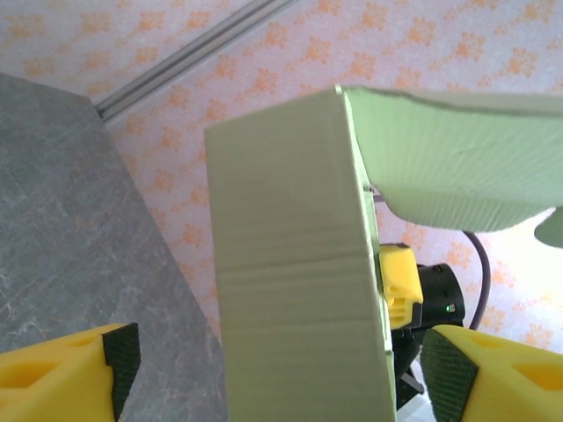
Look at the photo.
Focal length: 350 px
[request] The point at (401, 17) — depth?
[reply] About 65.6 centimeters.
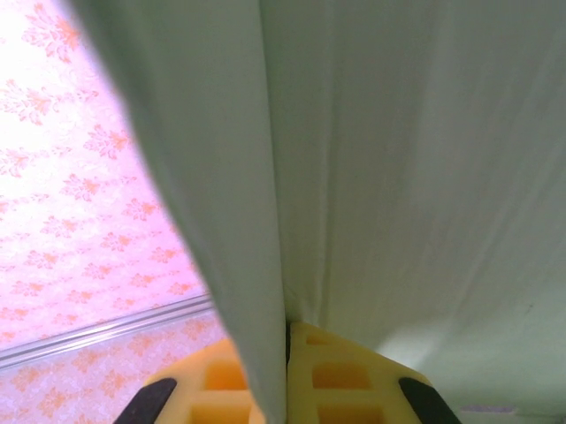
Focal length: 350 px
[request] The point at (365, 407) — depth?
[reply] About 5.7 centimeters.
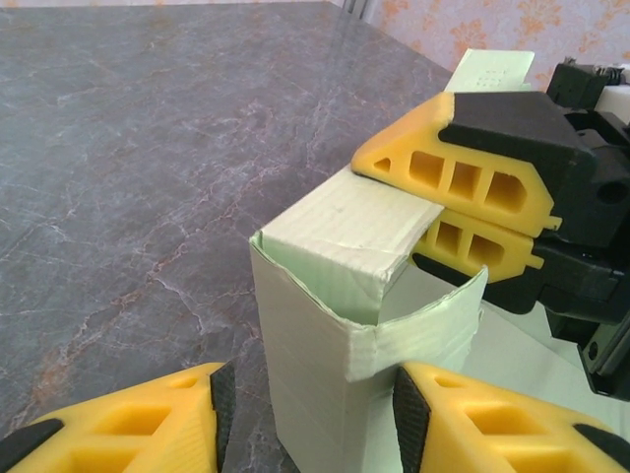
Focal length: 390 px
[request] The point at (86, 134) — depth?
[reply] About 25.4 centimeters.
